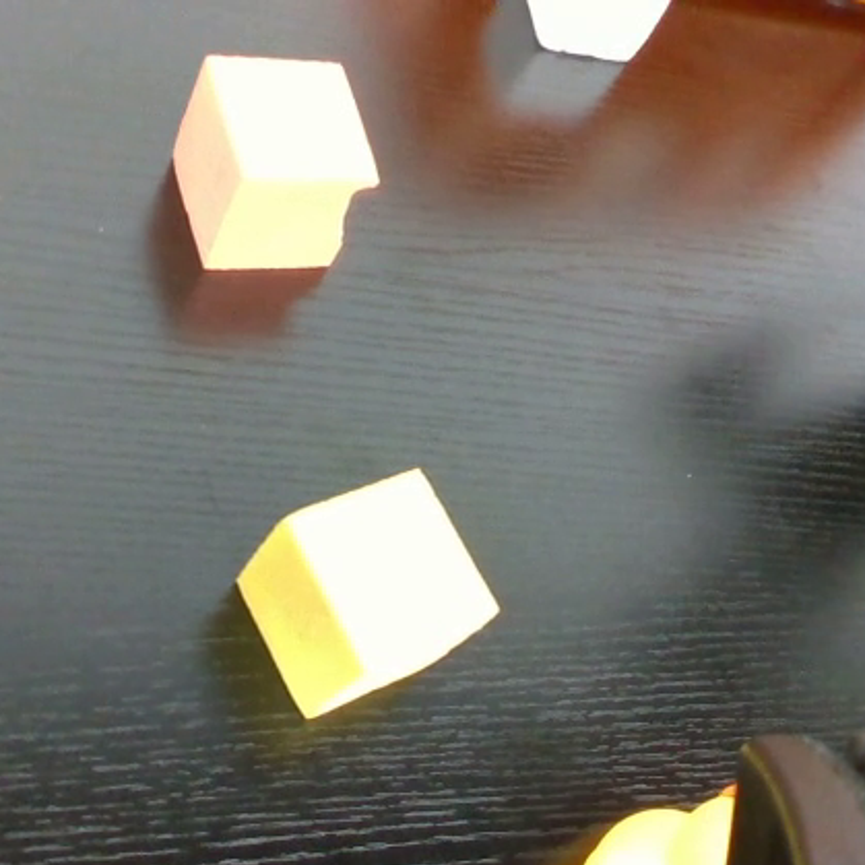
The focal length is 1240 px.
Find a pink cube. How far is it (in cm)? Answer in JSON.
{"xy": [269, 159], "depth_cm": 29.6}
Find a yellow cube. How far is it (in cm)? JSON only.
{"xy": [362, 589], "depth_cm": 25.4}
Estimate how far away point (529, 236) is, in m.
0.371
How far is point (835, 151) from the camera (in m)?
0.446
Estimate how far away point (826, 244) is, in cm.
42.0
